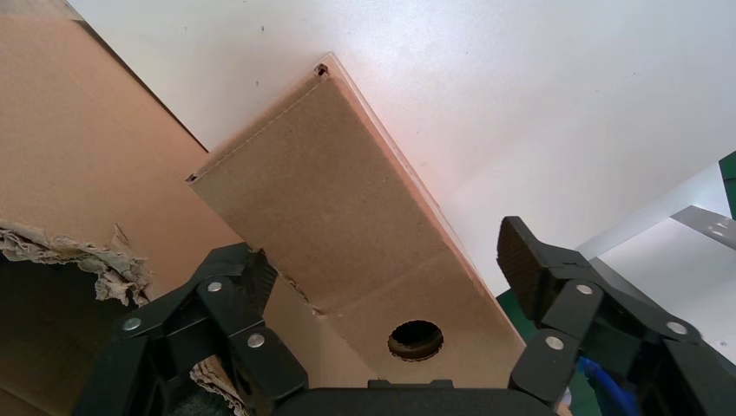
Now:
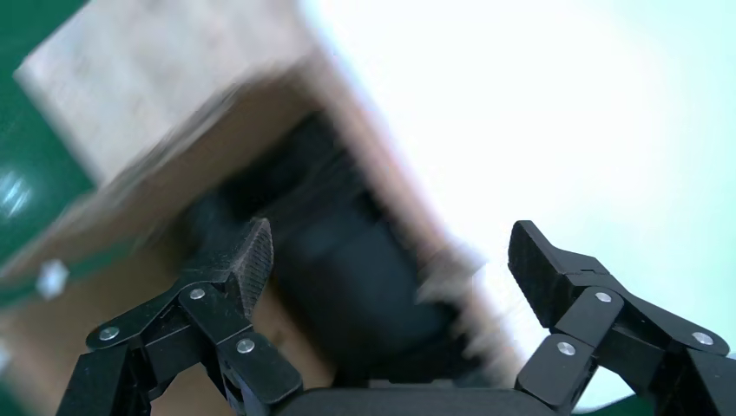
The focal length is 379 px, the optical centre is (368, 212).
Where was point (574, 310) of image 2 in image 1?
on the gripper
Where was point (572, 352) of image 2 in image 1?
on the gripper
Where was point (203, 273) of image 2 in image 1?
on the gripper
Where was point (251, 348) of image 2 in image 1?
on the gripper
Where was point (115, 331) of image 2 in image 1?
on the gripper
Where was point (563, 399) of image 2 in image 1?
on the gripper
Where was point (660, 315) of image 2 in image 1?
on the gripper
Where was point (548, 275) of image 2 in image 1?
on the gripper
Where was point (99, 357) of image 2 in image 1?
on the gripper
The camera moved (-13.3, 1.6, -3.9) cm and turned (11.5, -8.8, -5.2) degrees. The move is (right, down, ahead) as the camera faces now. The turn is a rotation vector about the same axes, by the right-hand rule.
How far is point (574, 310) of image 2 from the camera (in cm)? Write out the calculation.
In image 1: it moves with the camera, so can't triangulate
Depth: about 9.7 cm
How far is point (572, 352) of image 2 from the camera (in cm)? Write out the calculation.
In image 1: it moves with the camera, so can't triangulate
Depth: about 8.3 cm
